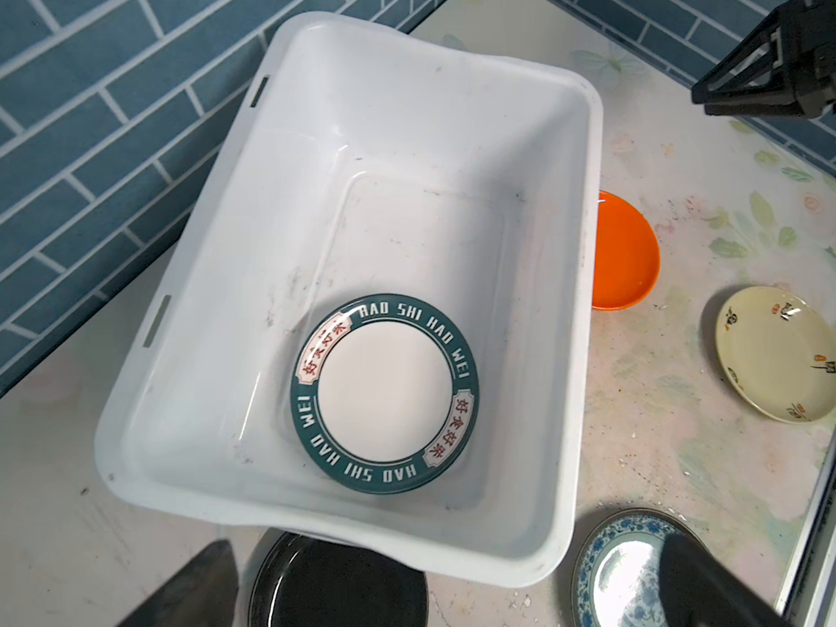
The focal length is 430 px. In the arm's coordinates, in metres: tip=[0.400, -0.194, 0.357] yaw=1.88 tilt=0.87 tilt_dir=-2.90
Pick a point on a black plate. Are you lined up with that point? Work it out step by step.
Black plate: pixel (336, 598)
Spot straight below the gripper: (410, 515)
Error right in the picture ≈ -0.063 m
Error up in the picture ≈ -0.062 m
Picture right, in the arm's axes = (cos(yaw), sin(yaw)) = (cos(1.88), sin(1.88)) = (-0.304, 0.953)
Picture up, in the arm's axes = (-sin(yaw), cos(yaw)) = (-0.953, -0.304)
Move = error right · picture right + error up · picture up = -0.063 · (-0.304, 0.953) + (-0.062) · (-0.953, -0.304) = (0.078, -0.041) m
Target = tip + move = (0.400, -0.194) + (0.078, -0.041) = (0.478, -0.235) m
Length of the move = √(0.078² + (-0.041)²) = 0.088 m
Lined up (within 0.02 m)? 0.088 ≥ 0.02, so no
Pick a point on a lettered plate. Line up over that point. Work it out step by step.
Lettered plate: pixel (387, 376)
Spot straight below the gripper: (410, 515)
Error right in the picture ≈ -0.026 m
Error up in the picture ≈ 0.121 m
Picture right, in the arm's axes = (cos(yaw), sin(yaw)) = (cos(1.88), sin(1.88)) = (-0.304, 0.953)
Picture up, in the arm's axes = (-sin(yaw), cos(yaw)) = (-0.953, -0.304)
Move = error right · picture right + error up · picture up = -0.026 · (-0.304, 0.953) + 0.121 · (-0.953, -0.304) = (-0.107, -0.062) m
Target = tip + move = (0.400, -0.194) + (-0.107, -0.062) = (0.293, -0.256) m
Length of the move = √((-0.107)² + (-0.062)²) = 0.124 m
Lined up to begin with (within 0.02 m)? 0.124 ≥ 0.02, so no
